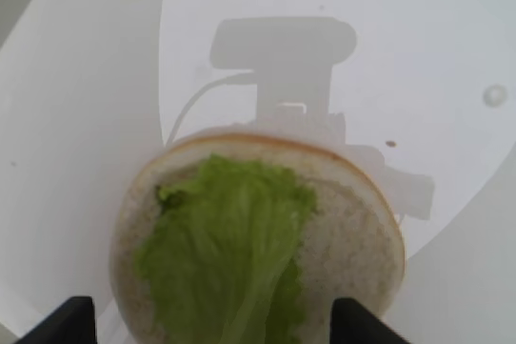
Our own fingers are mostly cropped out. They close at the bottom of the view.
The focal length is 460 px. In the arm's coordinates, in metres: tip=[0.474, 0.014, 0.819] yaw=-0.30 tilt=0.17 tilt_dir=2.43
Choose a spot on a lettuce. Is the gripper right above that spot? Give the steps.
Lettuce: pixel (216, 263)
Going straight down, the gripper lands at: (231, 267)
Error right in the image ≈ -0.001 m
Error up in the image ≈ 0.014 m
Image right, in the arm's axes = (cos(yaw), sin(yaw)) = (cos(-0.30), sin(-0.30)) = (0.955, -0.296)
Image up, in the arm's axes = (-sin(yaw), cos(yaw)) = (0.296, 0.955)
Move = error right × image right + error up × image up = -0.001 × (0.955, -0.296) + 0.014 × (0.296, 0.955) = (0.003, 0.014) m
Target = tip + move = (0.474, 0.014) + (0.003, 0.014) = (0.477, 0.028) m
Distance to move = √(0.003² + 0.014²) = 0.014 m
Lined up (within 0.02 m)? 0.014 < 0.02, so yes
